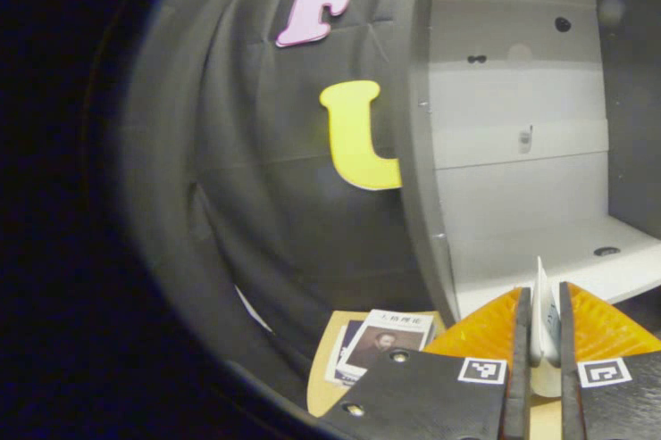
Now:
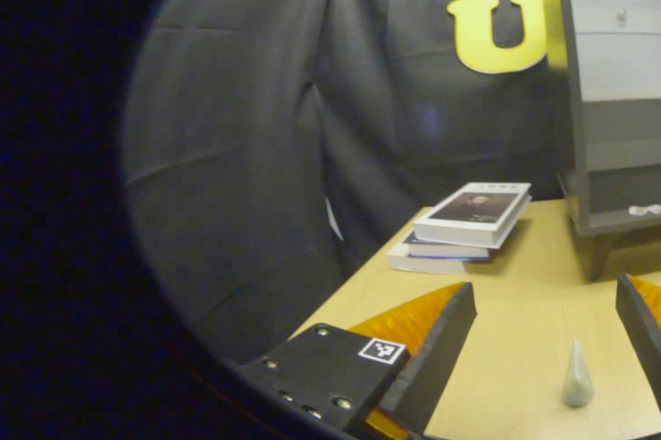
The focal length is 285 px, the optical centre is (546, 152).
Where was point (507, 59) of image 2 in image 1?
[388, 173]
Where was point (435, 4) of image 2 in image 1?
[308, 87]
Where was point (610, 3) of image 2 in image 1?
[512, 116]
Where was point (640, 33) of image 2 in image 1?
[547, 158]
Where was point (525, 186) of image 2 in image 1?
[428, 320]
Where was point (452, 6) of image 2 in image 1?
[325, 94]
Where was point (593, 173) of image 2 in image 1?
hidden
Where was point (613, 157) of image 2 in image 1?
hidden
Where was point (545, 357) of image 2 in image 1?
out of view
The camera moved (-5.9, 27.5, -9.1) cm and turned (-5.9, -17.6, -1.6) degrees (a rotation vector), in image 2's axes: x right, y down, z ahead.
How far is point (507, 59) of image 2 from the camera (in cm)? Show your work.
Same point in image 1: (388, 173)
Lens distortion: too large to triangulate
Depth ≈ 75.6 cm
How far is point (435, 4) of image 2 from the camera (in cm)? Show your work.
Same point in image 1: (308, 87)
Lens distortion: too large to triangulate
Depth ≈ 74.2 cm
